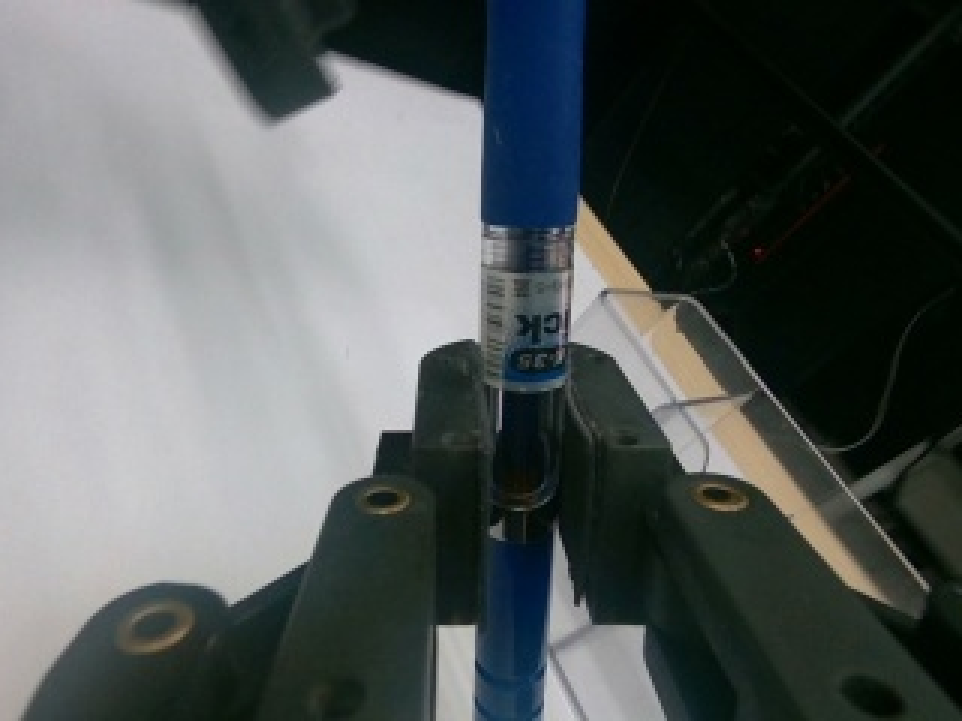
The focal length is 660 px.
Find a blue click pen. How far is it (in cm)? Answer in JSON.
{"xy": [521, 551], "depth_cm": 8.9}
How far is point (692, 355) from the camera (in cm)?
24.1
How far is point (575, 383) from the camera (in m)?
0.09
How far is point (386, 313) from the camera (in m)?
0.31
